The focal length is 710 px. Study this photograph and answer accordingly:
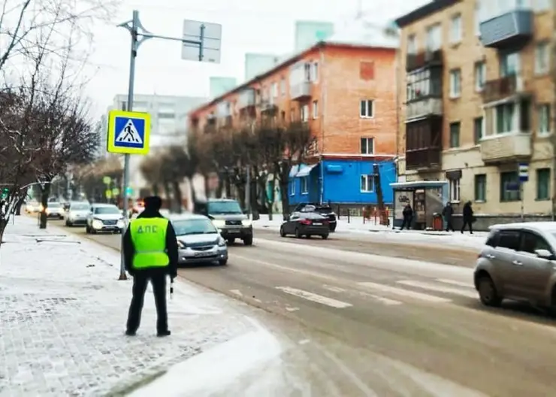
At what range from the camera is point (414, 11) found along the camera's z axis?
405 cm

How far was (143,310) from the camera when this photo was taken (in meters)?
10.1

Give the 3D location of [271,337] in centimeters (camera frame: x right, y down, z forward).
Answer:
(-8, 163, 838)

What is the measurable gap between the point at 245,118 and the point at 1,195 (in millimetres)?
9293

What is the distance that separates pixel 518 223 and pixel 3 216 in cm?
971

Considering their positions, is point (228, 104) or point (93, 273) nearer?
point (228, 104)

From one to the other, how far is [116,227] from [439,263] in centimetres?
2050

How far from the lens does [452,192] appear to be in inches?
428

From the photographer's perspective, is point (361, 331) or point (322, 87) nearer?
point (322, 87)

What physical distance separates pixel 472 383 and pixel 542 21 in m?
3.77

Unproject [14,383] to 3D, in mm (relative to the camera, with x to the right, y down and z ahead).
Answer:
(-2155, 1516, 5820)

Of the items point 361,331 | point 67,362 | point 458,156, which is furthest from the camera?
point 361,331

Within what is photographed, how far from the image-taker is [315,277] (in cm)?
1550

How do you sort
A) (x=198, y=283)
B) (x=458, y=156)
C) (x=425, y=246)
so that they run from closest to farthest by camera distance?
(x=458, y=156) → (x=198, y=283) → (x=425, y=246)

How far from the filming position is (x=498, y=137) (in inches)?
159

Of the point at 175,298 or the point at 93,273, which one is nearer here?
the point at 175,298

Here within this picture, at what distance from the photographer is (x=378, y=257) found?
21125 mm

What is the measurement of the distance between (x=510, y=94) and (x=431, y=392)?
9.67ft

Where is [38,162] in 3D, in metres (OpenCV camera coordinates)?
(-4.59, -0.70, 13.66)

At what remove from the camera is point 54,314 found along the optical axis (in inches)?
379

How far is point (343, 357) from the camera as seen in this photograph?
723cm

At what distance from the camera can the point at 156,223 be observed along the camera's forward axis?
309 inches

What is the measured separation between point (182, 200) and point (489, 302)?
6438 millimetres
